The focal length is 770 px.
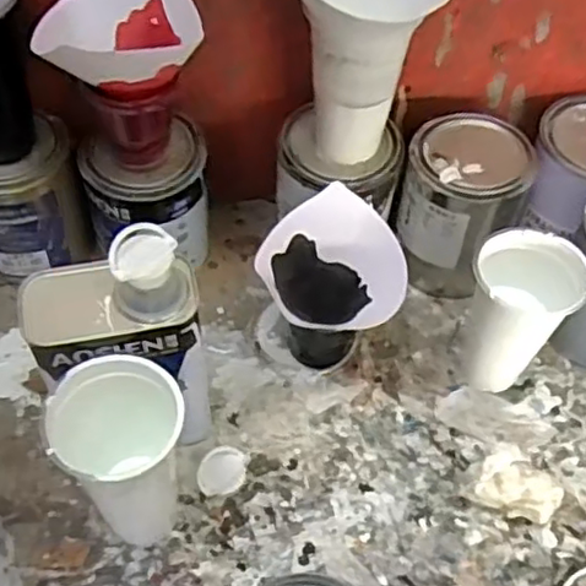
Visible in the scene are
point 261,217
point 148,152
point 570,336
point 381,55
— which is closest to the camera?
point 381,55

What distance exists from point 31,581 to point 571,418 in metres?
0.463

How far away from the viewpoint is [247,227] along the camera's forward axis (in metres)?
0.774

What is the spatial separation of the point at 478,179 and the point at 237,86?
8.98 inches

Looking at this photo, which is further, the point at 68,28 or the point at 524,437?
the point at 524,437

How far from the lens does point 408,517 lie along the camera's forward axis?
0.601 m

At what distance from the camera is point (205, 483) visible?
1.954ft

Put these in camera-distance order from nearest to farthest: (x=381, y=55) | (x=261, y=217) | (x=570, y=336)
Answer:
1. (x=381, y=55)
2. (x=570, y=336)
3. (x=261, y=217)

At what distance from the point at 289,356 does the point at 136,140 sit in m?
0.225

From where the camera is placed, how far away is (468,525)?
59.9 cm

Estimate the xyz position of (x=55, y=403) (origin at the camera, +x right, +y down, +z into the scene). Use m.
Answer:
(-0.151, 0.070, 0.480)

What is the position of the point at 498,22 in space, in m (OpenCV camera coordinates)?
(0.171, -0.225, 0.662)

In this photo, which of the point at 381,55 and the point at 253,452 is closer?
the point at 381,55

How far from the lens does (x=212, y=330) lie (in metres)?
0.710

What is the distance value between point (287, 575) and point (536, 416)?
0.844 ft

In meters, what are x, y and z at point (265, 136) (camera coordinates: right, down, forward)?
(-0.026, -0.144, 0.717)

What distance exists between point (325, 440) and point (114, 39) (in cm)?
35.9

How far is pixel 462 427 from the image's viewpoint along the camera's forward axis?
2.134 feet

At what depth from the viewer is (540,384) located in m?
0.686

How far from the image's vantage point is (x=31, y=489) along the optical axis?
0.607 m

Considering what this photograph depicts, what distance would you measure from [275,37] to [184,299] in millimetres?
251

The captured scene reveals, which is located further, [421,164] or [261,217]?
[261,217]

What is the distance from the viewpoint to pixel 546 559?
1.925ft
